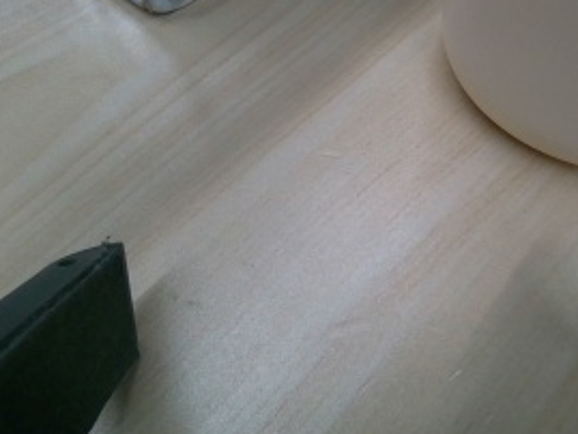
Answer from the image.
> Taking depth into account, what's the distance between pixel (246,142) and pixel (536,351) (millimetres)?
83
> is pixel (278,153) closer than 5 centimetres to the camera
no
